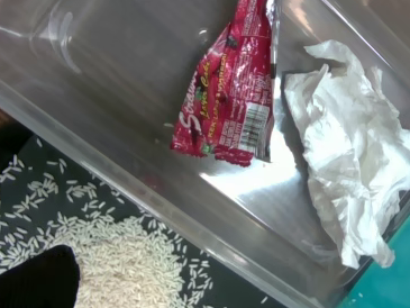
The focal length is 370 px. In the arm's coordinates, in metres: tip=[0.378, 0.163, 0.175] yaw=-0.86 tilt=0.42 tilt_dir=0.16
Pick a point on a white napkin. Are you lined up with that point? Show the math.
White napkin: pixel (360, 163)
Where the gripper would land: (199, 158)
Offset right in the image ≈ 0.110 m
Offset up in the image ≈ -0.001 m
Image right, in the arm's axes = (cos(yaw), sin(yaw)) = (cos(-0.86), sin(-0.86)) = (0.652, -0.758)
Image up, in the arm's axes = (-sin(yaw), cos(yaw)) = (0.758, 0.652)
Move = offset right × image right + offset up × image up = 0.110 × (0.652, -0.758) + (-0.001) × (0.758, 0.652) = (0.071, -0.084) m
Goal = tip + move = (0.378, 0.163) + (0.071, -0.084) = (0.449, 0.079) m
Distance to move = √(0.071² + (-0.084)²) = 0.110 m
Lined up (within 0.02 m)? 0.110 ≥ 0.02, so no
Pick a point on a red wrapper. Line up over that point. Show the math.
Red wrapper: pixel (228, 91)
Where the gripper would land: (199, 158)
Offset right in the image ≈ 0.018 m
Offset up in the image ≈ 0.049 m
Image right, in the arm's axes = (cos(yaw), sin(yaw)) = (cos(-0.86), sin(-0.86)) = (0.652, -0.758)
Image up, in the arm's axes = (-sin(yaw), cos(yaw)) = (0.758, 0.652)
Move = offset right × image right + offset up × image up = 0.018 × (0.652, -0.758) + 0.049 × (0.758, 0.652) = (0.049, 0.018) m
Goal = tip + move = (0.378, 0.163) + (0.049, 0.018) = (0.427, 0.181) m
Distance to move = √(0.049² + 0.018²) = 0.052 m
Lined up before the move (within 0.02 m)? 0.052 ≥ 0.02, so no
